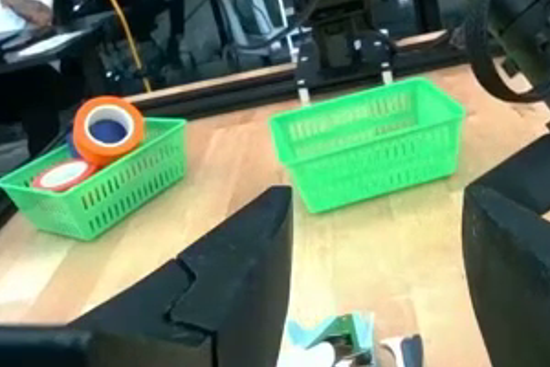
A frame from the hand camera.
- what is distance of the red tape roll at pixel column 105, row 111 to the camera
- 56.4 cm
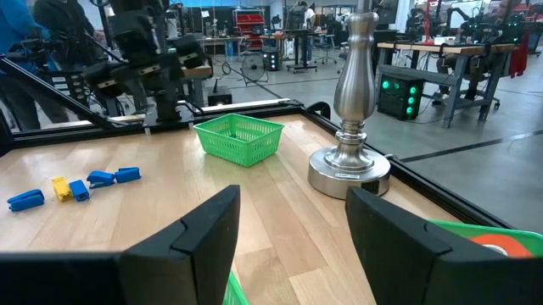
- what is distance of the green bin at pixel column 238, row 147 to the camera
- 48.8 cm
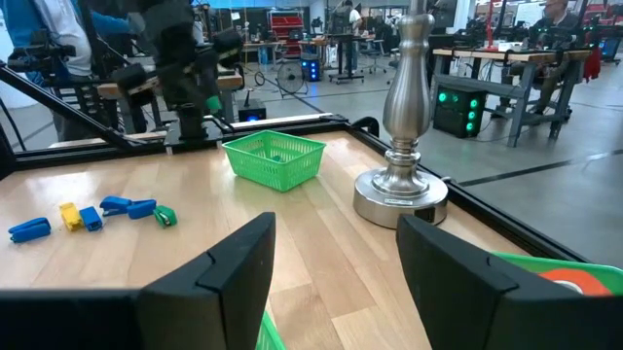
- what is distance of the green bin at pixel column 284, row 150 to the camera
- 59.8 cm
